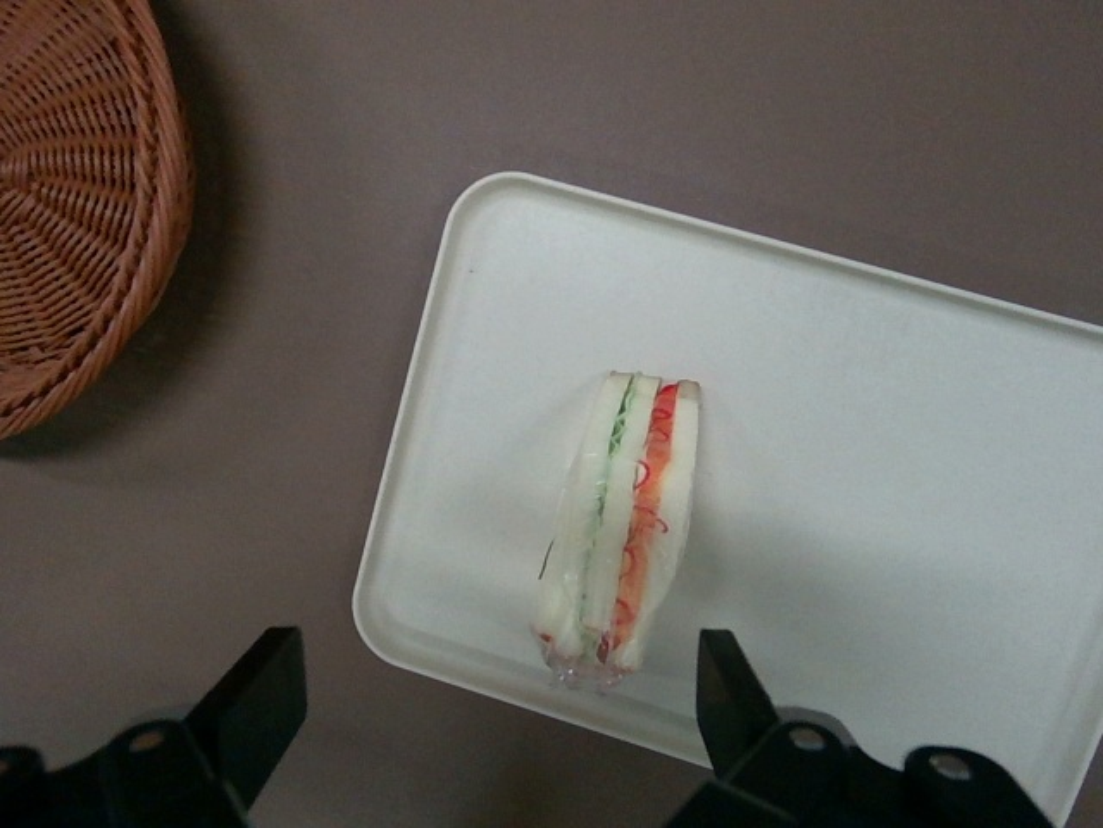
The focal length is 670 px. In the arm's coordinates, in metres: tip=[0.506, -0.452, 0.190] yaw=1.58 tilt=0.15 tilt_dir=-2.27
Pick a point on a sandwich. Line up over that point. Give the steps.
Sandwich: pixel (626, 523)
Where the gripper would land: (562, 518)
Offset right in the picture ≈ 0.029 m
Offset up in the picture ≈ 0.001 m
Picture right, in the arm's axes = (cos(yaw), sin(yaw)) = (cos(1.58), sin(1.58)) = (-0.009, 1.000)
Picture up, in the arm's axes = (-sin(yaw), cos(yaw)) = (-1.000, -0.009)
Move = offset right × picture right + offset up × picture up = 0.029 × (-0.009, 1.000) + 0.001 × (-1.000, -0.009) = (-0.001, 0.029) m
Goal = tip + move = (0.506, -0.452) + (-0.001, 0.029) = (0.505, -0.423) m
Distance to move = √((-0.001)² + 0.029²) = 0.029 m
Already lined up (within 0.02 m)? 0.029 ≥ 0.02, so no
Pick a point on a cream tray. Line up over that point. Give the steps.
Cream tray: pixel (864, 432)
Where the gripper would land: (562, 518)
Offset right in the picture ≈ 0.146 m
Offset up in the picture ≈ 0.034 m
Picture right, in the arm's axes = (cos(yaw), sin(yaw)) = (cos(1.58), sin(1.58)) = (-0.009, 1.000)
Picture up, in the arm's axes = (-sin(yaw), cos(yaw)) = (-1.000, -0.009)
Move = offset right × picture right + offset up × picture up = 0.146 × (-0.009, 1.000) + 0.034 × (-1.000, -0.009) = (-0.035, 0.146) m
Goal = tip + move = (0.506, -0.452) + (-0.035, 0.146) = (0.471, -0.306) m
Distance to move = √((-0.035)² + 0.146²) = 0.150 m
Already lined up (within 0.02 m)? 0.150 ≥ 0.02, so no
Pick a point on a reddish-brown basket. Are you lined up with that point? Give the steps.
Reddish-brown basket: pixel (69, 207)
Where the gripper would land: (562, 518)
Offset right in the picture ≈ -0.260 m
Offset up in the picture ≈ 0.155 m
Picture right, in the arm's axes = (cos(yaw), sin(yaw)) = (cos(1.58), sin(1.58)) = (-0.009, 1.000)
Picture up, in the arm's axes = (-sin(yaw), cos(yaw)) = (-1.000, -0.009)
Move = offset right × picture right + offset up × picture up = -0.260 × (-0.009, 1.000) + 0.155 × (-1.000, -0.009) = (-0.153, -0.261) m
Goal = tip + move = (0.506, -0.452) + (-0.153, -0.261) = (0.353, -0.713) m
Distance to move = √((-0.153)² + (-0.261)²) = 0.303 m
Lined up (within 0.02 m)? 0.303 ≥ 0.02, so no
